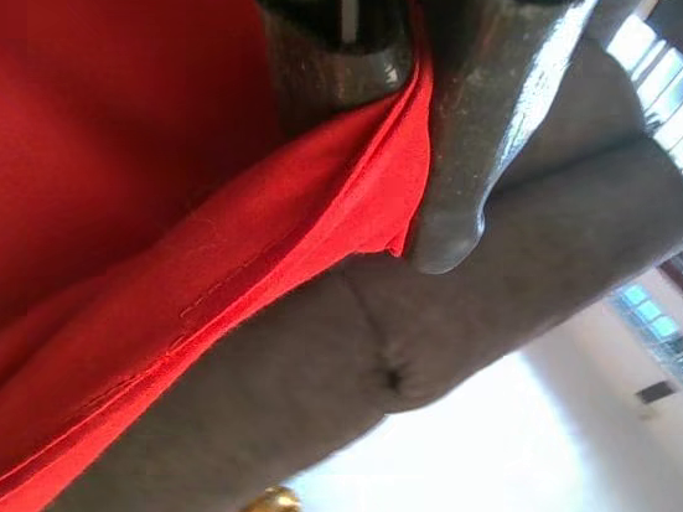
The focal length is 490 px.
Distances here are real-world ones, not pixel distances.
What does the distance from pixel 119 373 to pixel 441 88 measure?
2.09 inches

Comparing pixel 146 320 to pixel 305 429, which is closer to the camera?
pixel 146 320

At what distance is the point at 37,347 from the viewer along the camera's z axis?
0.07m

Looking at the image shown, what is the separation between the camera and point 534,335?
0.76 metres

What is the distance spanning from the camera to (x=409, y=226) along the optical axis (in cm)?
7.5

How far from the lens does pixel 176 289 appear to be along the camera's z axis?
0.198 ft

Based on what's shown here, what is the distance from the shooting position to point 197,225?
0.200 ft

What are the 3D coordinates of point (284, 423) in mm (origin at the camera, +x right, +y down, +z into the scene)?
(-67, 198, 577)

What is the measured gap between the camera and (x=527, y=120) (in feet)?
0.20

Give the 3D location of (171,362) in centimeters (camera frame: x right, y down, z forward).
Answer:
(-2.1, 1.3, 6.1)

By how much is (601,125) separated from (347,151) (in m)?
0.96

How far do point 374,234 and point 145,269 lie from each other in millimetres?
31

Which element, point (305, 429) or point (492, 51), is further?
point (305, 429)

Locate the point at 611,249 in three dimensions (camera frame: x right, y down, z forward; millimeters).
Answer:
(450, -10, 805)

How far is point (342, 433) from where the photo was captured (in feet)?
2.06

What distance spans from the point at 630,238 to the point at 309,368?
0.59 meters

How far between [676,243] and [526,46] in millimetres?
993

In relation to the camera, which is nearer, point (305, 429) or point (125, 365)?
point (125, 365)

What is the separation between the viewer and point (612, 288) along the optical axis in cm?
82.4

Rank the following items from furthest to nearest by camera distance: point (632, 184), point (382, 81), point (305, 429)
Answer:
point (632, 184) > point (305, 429) > point (382, 81)

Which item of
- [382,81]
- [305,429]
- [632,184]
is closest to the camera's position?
[382,81]

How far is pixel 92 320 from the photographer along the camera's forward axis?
0.07m

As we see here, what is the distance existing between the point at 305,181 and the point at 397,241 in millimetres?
24
